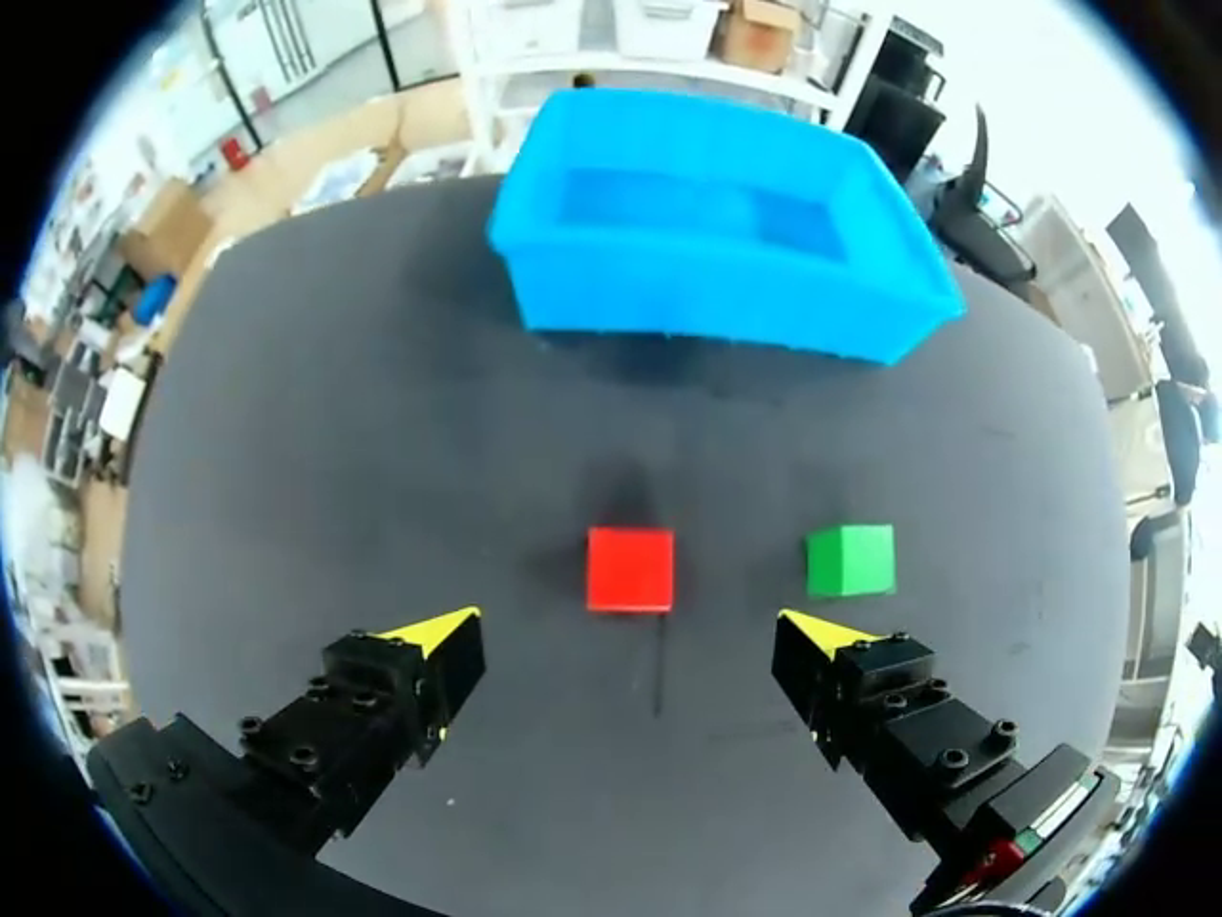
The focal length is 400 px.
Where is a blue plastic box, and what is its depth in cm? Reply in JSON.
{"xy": [655, 211], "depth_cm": 22.7}
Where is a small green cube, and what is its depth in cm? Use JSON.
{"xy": [850, 558], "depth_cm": 14.7}
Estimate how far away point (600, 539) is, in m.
0.142
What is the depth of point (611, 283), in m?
0.162
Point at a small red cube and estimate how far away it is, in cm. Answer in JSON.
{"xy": [631, 568], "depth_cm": 14.1}
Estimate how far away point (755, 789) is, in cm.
14.1
